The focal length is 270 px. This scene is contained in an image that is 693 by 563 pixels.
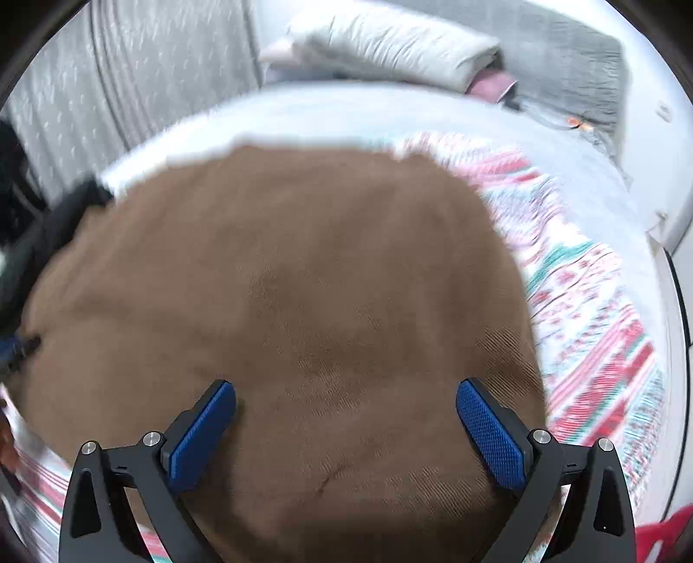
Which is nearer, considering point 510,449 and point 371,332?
point 510,449

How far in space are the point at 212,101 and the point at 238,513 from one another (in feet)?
8.389

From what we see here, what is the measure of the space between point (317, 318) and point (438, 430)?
7.5 cm

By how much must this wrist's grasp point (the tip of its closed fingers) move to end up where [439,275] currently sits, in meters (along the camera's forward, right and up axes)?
(0.006, 0.048, 0.051)

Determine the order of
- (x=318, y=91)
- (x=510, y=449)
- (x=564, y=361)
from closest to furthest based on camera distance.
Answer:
(x=510, y=449) → (x=564, y=361) → (x=318, y=91)

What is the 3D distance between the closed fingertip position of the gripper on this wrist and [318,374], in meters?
0.020

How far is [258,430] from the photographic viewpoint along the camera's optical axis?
0.336ft

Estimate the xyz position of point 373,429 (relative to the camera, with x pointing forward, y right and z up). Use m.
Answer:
(0.098, 0.010, -0.050)

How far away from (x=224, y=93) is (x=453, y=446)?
2.617m

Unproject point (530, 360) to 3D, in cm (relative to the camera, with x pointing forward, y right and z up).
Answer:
(9.9, 8.3, -2.6)

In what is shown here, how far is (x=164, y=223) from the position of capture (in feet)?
0.622

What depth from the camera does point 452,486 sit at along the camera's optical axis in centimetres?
7.6

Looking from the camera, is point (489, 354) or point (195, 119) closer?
point (489, 354)

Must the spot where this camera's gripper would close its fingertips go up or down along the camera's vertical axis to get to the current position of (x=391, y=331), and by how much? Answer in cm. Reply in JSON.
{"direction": "up", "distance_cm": 2.3}

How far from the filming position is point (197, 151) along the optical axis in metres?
0.495

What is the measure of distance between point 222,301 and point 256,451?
0.085 meters

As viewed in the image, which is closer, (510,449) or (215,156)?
(510,449)

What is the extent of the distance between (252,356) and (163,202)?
0.202 meters

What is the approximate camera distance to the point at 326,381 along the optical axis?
11.3 cm

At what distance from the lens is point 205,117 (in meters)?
0.829

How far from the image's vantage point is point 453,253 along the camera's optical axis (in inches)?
5.54

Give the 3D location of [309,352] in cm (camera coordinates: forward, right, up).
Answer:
(12.1, -1.7, -2.3)

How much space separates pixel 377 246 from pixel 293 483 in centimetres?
12.8

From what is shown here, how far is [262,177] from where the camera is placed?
207 millimetres

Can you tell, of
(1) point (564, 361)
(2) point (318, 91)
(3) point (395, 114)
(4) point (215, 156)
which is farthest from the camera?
(2) point (318, 91)

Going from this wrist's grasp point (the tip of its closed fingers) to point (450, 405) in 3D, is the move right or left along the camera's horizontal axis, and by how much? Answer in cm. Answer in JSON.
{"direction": "right", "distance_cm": 4.2}

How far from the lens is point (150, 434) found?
6.2cm
